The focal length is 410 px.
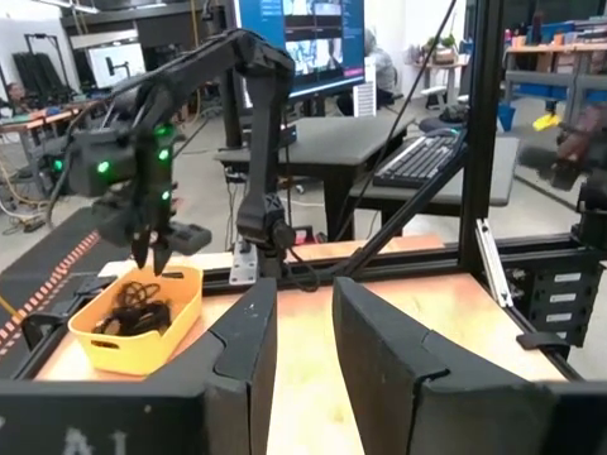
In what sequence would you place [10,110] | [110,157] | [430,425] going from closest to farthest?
[430,425] → [110,157] → [10,110]

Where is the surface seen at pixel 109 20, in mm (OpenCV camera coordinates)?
(-2339, -2496, 4724)

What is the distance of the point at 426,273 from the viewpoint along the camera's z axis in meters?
0.761

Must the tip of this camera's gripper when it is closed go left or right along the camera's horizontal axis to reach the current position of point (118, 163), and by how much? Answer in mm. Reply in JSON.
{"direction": "left", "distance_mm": 219}

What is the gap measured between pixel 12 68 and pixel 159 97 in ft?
17.133

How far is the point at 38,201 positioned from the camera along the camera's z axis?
3933 millimetres

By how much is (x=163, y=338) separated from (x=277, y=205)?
292 mm

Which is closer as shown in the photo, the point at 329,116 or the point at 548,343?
the point at 548,343

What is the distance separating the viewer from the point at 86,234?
315.9 centimetres

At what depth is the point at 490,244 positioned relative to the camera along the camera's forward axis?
70.9 cm

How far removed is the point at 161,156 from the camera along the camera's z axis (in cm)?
51.1

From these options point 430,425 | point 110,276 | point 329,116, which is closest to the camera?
point 430,425

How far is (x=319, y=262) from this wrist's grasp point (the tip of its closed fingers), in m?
0.688

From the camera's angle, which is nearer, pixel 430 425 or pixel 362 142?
pixel 430 425

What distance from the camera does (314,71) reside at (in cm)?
125.2

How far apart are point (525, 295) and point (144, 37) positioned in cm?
542.5

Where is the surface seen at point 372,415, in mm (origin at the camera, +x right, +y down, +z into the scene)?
(13, 36, 78)

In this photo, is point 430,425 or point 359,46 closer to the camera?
point 430,425

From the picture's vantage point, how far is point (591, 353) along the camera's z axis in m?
1.721

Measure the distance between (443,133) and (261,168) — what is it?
34.52 inches

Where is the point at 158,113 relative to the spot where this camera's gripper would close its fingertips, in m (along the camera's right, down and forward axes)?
(-0.177, -0.160, 0.376)

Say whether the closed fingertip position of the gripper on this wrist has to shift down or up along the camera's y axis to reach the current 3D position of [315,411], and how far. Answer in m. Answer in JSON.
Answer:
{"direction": "down", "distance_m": 0.201}

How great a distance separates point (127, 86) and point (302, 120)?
1.149 metres

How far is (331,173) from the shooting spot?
1.036 metres

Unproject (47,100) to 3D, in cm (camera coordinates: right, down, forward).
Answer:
(-297.6, -148.1, 448.6)

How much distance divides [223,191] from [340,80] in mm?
2535

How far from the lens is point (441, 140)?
1.285 meters
